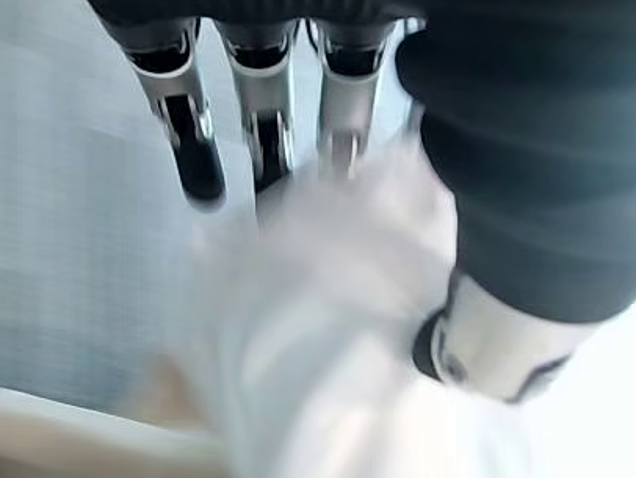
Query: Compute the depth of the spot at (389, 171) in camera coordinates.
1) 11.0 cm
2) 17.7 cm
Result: 2
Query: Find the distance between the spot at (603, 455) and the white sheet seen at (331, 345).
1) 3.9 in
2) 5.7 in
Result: 2
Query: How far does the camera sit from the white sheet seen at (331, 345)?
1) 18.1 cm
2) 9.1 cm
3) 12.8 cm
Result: 1
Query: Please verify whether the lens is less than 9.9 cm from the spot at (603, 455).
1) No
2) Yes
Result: 1
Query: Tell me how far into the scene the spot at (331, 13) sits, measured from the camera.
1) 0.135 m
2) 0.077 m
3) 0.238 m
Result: 2
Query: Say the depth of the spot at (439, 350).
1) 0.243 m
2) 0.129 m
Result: 2
